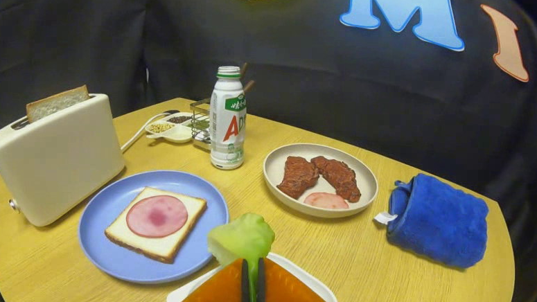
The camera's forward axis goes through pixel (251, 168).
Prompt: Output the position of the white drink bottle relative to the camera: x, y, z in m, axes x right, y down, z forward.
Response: -0.040, -0.094, 0.362

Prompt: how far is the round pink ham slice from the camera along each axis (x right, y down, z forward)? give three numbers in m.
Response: -0.122, 0.071, 0.263

